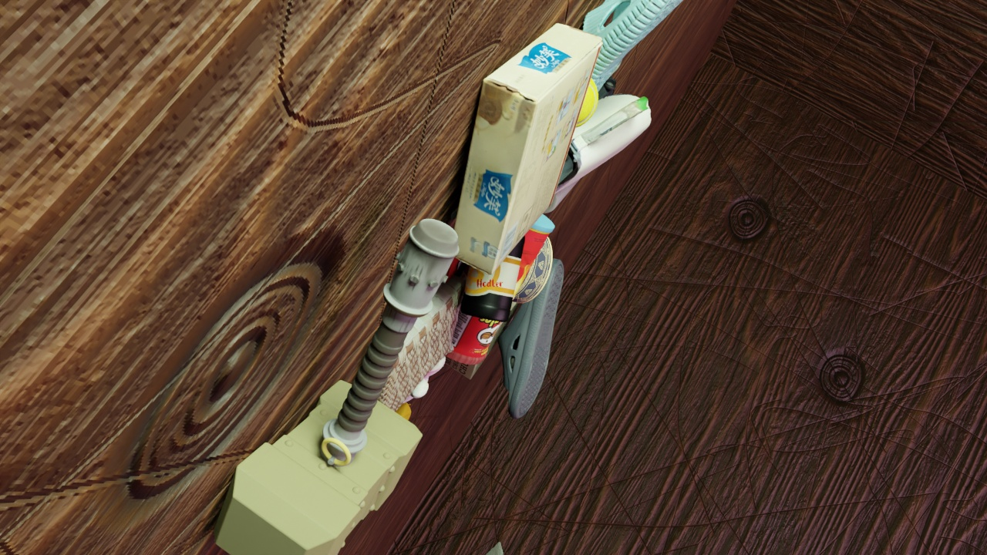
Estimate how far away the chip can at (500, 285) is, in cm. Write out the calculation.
Edges: (554, 227), (447, 354)
Physical size across the view ≈ 22.0 cm
Apparent size = sqrt((554 - 447)^2 + (354 - 227)^2) = 166 px
Focal length ≈ 710 px
Depth = focal length * physical size / apparent size = 710 * 22.0 / 166 = 94.1 cm
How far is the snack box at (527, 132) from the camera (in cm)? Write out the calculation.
Edges: (556, 23), (477, 268)
Physical size across the view ≈ 25.5 cm
Apparent size = sqrt((556 - 477)^2 + (268 - 23)^2) = 257 px
Depth = focal length * physical size / apparent size = 710 * 25.5 / 257 = 70.4 cm
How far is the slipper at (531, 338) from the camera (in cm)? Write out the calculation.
Edges: (553, 260), (525, 414)
Physical size across the view ≈ 25.3 cm
Apparent size = sqrt((553 - 525)^2 + (414 - 260)^2) = 157 px
Depth = focal length * physical size / apparent size = 710 * 25.3 / 157 = 114.4 cm
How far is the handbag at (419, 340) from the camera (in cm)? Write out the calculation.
Edges: (461, 280), (389, 408)
Physical size across the view ≈ 17.2 cm
Apparent size = sqrt((461 - 389)^2 + (408 - 280)^2) = 147 px
Depth = focal length * physical size / apparent size = 710 * 17.2 / 147 = 83.1 cm
